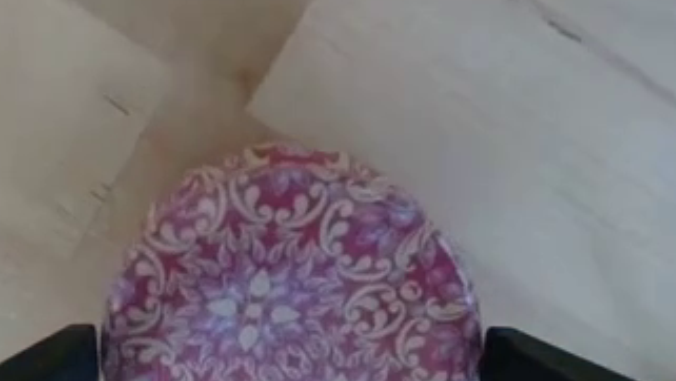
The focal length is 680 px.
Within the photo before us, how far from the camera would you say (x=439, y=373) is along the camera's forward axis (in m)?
0.100

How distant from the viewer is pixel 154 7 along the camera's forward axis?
0.414ft

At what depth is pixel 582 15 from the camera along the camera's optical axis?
0.137 metres

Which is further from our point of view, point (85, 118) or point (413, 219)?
point (85, 118)

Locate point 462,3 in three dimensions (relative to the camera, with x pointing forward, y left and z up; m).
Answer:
(0.133, -0.022, 0.034)

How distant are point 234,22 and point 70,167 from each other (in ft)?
0.140

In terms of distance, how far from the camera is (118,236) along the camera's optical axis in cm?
13.5

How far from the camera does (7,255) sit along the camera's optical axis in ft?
0.434

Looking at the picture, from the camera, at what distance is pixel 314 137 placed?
0.135 metres

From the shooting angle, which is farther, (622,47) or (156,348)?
(622,47)

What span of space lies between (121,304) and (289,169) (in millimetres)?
31

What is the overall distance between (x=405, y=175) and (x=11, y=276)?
0.274 feet

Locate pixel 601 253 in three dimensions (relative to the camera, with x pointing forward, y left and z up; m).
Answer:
(0.149, -0.053, -0.013)

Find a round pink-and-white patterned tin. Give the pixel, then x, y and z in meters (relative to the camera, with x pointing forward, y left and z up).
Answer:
(291,329), at (0.096, 0.007, -0.020)

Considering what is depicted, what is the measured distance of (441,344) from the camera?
99mm

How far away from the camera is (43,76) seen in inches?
4.96

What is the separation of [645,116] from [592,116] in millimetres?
10

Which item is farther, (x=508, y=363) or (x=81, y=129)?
(x=81, y=129)
